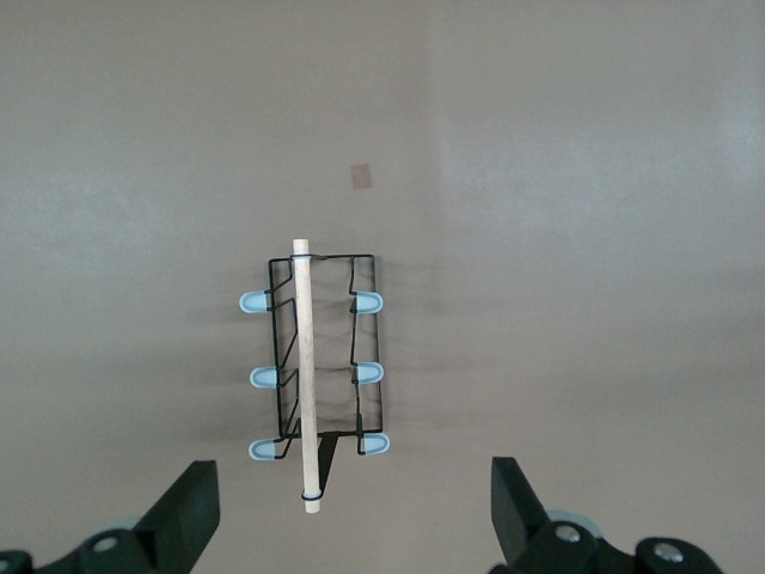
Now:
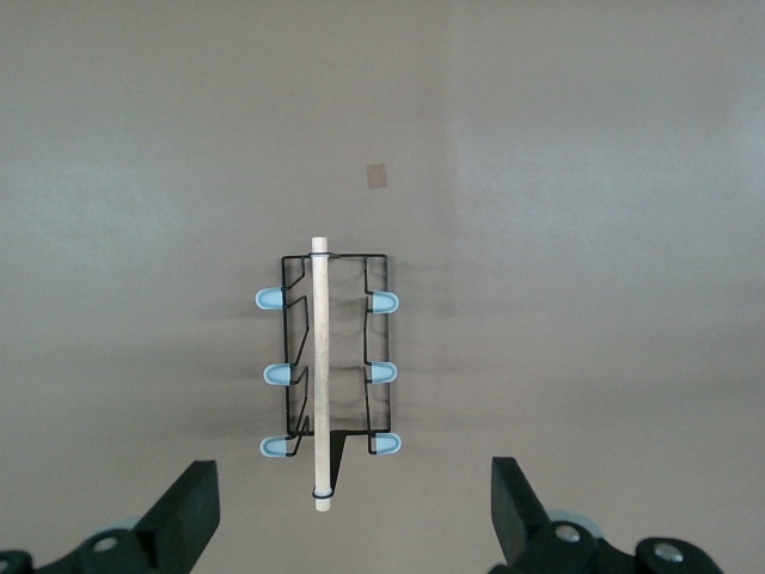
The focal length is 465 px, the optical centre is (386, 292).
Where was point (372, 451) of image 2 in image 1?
[361, 451]
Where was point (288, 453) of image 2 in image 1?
[277, 456]
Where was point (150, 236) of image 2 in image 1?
[136, 243]
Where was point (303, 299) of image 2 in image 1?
[290, 301]
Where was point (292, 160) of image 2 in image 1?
[276, 163]
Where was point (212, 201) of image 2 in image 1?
[197, 206]
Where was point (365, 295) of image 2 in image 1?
[350, 296]
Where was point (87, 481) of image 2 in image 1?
[82, 489]
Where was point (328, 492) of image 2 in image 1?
[317, 493]
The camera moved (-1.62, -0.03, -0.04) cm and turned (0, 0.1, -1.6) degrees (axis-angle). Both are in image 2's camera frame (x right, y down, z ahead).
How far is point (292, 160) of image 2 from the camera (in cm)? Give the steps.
Match in image 1: (276, 163)
Lens distortion: small
With the camera's turn undone = (276, 163) rotated by (0, -0.1, 1.6) degrees = (279, 160)
Disparity in x = 279 − 292 = -13 px
Pixels from centre = 279 − 386 = -107 px
Depth = (focal length × move right − pixels from centre × move ahead) / disparity = (465 × (-1.62) − (-107) × (-0.04)) / (-13) = (-753.3 − 4.28) / (-13) = -757.58 / (-13) = 58.3 cm
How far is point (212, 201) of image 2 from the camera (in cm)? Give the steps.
Match in image 1: (197, 206)
Lens distortion: small
With the camera's turn undone = (197, 206) rotated by (0, -0.1, 1.6) degrees = (199, 201)
Disparity in x = 199 − 212 = -13 px
Pixels from centre = 199 − 386 = -187 px
Depth = (focal length × move right − pixels from centre × move ahead) / disparity = (465 × (-1.62) − (-187) × (-0.04)) / (-13) = (-753.3 − 7.48) / (-13) = -760.78 / (-13) = 58.5 cm
